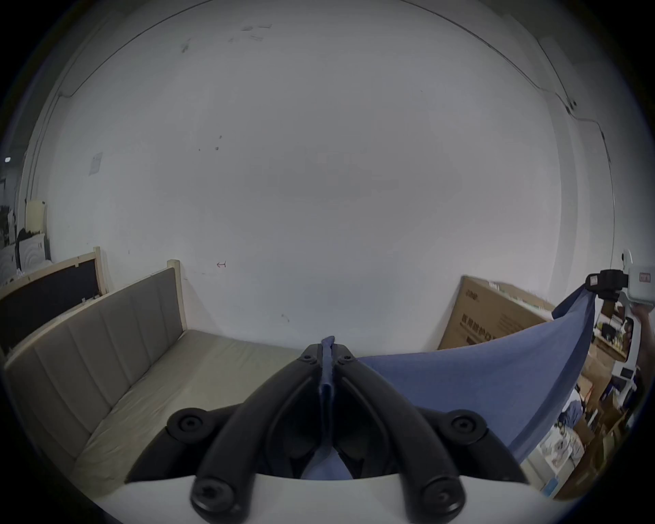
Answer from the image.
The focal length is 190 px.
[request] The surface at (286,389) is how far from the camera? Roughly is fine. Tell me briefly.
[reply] Close to 7 cm.
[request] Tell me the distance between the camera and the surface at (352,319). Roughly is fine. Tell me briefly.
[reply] 93 cm from the camera.
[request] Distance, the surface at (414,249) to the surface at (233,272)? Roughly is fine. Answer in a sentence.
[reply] It's about 87 cm.
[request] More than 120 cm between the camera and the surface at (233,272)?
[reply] no
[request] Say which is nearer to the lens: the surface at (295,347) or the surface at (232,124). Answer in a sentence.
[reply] The nearer one is the surface at (232,124).
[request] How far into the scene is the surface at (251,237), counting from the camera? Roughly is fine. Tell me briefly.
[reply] 82 cm, roughly.
